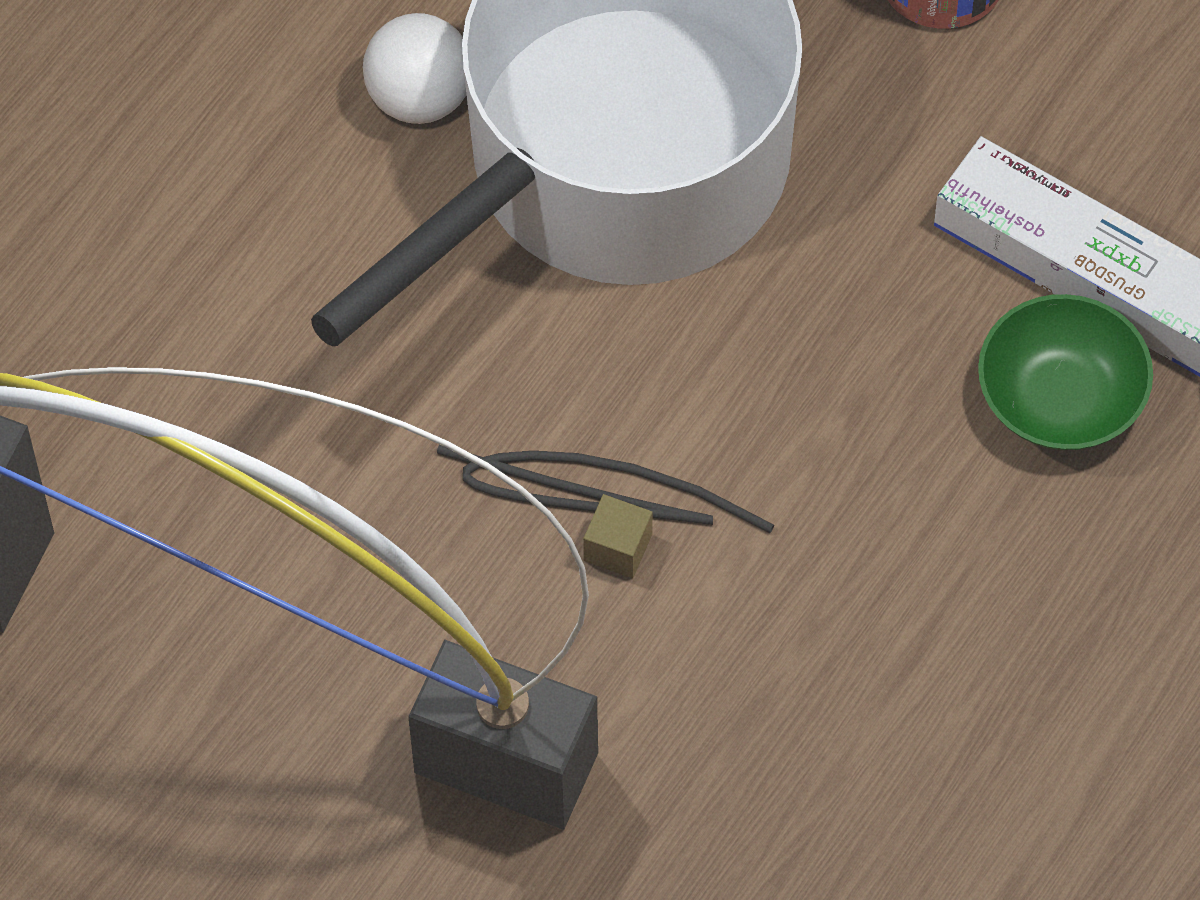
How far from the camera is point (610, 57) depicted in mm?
2934

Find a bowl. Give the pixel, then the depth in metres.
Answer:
(1065, 371), 2.834 metres

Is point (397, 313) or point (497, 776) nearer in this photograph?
point (497, 776)

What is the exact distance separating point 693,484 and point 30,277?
42.2 centimetres

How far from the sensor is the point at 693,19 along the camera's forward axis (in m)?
2.943

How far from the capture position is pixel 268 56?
294.1cm

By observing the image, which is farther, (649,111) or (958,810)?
(649,111)

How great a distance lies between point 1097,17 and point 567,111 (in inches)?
13.16

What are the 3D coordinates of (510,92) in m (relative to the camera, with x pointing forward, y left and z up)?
(2.924, 0.055, 0.219)

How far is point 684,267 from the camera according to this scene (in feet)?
9.376

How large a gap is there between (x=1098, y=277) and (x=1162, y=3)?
8.82 inches

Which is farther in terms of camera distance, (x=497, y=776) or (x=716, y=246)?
(x=716, y=246)

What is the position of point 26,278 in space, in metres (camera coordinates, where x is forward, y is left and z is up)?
(2.872, 0.345, 0.103)

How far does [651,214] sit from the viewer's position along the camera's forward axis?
278.8 centimetres

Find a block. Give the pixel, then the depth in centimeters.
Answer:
[618,536], 275.7 centimeters

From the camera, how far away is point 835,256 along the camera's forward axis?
9.433 ft

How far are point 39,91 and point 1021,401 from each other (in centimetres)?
63.2

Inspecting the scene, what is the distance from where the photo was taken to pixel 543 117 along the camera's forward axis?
291.6cm

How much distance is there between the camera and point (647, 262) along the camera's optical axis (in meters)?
2.842
